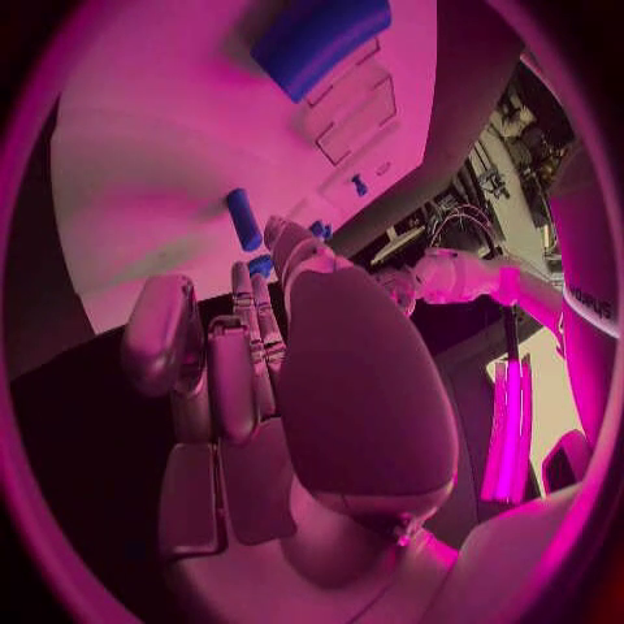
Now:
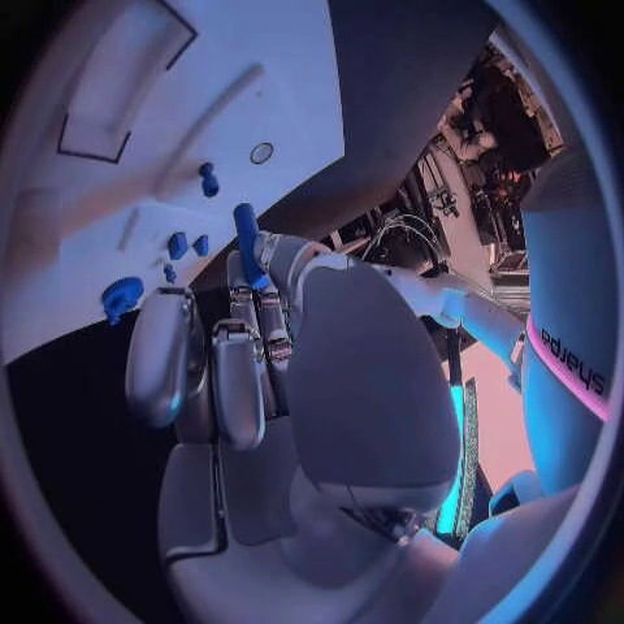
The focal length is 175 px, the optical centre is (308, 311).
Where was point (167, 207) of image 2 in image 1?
[323, 199]
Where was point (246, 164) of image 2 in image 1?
[373, 175]
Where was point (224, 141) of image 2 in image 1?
[371, 161]
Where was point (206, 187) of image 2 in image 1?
[359, 190]
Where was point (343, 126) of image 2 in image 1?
[425, 146]
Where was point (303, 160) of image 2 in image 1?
[399, 170]
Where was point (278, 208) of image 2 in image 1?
[373, 205]
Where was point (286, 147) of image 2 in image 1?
[394, 164]
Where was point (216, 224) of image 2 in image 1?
[337, 216]
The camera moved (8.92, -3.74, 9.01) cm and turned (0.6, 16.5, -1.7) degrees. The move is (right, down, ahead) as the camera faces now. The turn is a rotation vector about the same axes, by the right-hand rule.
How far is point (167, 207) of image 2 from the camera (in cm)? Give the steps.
Match in image 1: (323, 199)
Lens distortion: too large to triangulate
Depth: about 11.5 cm
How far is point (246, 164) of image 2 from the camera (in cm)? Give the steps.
Match in image 1: (373, 175)
Lens distortion: too large to triangulate
Depth: about 13.5 cm
